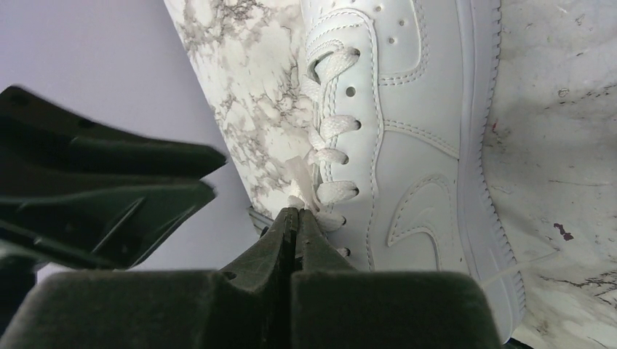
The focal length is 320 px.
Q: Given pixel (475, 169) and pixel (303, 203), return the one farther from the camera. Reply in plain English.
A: Pixel (475, 169), by depth.
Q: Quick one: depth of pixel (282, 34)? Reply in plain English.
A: About 286 millimetres.
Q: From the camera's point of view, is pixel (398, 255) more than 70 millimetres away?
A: yes
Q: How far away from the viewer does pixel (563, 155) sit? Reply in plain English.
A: It's roughly 137 millimetres from the lens.
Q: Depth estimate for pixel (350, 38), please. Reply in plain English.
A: Estimated at 119 millimetres.
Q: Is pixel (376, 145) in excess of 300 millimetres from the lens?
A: no
